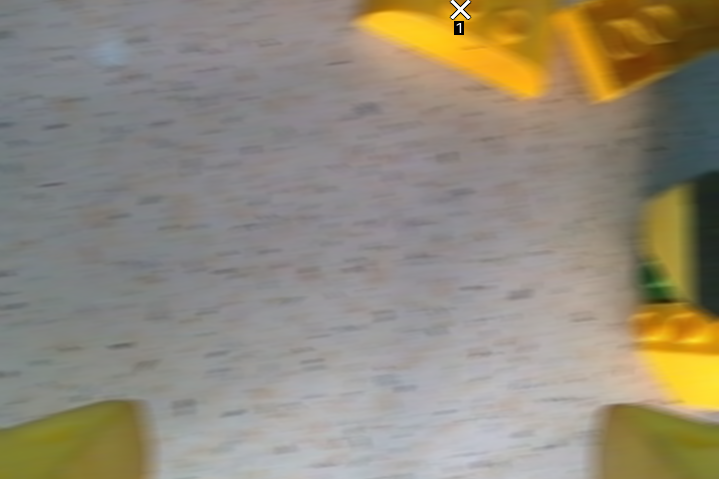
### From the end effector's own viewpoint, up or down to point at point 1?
up

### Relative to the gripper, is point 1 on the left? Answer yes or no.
no

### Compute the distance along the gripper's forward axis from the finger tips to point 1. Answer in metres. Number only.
0.123

